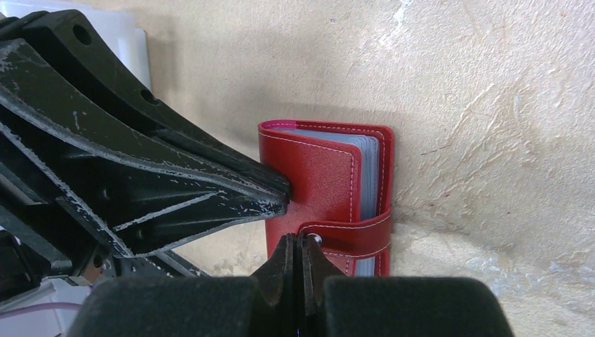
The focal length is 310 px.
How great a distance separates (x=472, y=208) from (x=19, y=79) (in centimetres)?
17.9

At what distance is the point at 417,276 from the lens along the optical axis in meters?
0.167

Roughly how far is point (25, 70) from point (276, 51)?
0.375ft

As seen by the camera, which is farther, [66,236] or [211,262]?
[211,262]

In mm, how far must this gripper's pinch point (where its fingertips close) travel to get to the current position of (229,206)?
39

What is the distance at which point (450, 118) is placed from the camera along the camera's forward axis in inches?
5.32

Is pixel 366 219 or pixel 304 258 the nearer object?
pixel 304 258

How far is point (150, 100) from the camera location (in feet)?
0.455

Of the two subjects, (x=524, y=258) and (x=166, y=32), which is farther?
(x=166, y=32)

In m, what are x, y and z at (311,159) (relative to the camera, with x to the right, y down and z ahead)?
(0.004, -0.006, 0.149)

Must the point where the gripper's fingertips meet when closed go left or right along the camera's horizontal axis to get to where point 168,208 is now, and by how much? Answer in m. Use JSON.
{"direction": "left", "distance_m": 0.060}

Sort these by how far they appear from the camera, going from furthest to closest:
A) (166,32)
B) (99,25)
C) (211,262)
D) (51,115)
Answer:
(211,262) → (166,32) → (99,25) → (51,115)

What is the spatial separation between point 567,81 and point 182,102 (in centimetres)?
23.1

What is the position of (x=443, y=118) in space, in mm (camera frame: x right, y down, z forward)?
(63, -24, 137)

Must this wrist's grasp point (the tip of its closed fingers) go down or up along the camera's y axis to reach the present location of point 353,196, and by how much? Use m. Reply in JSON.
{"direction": "up", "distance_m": 0.025}

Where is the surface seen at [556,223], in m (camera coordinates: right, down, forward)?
(0.105, 0.021, 0.124)

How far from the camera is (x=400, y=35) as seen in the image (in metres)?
0.136

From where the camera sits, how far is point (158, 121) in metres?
0.132

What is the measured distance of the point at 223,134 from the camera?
22.2cm

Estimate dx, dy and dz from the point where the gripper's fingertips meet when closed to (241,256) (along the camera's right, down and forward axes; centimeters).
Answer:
(-4.9, 3.5, 11.0)

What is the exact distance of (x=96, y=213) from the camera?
0.421 feet

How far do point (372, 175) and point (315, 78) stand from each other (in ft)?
0.205

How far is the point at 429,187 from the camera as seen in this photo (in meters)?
0.150

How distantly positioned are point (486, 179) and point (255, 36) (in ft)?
0.479

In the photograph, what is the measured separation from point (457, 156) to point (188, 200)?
0.126 metres

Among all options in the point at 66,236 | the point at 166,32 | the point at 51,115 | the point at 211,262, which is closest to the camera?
the point at 51,115

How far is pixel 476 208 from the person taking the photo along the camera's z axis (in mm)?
140
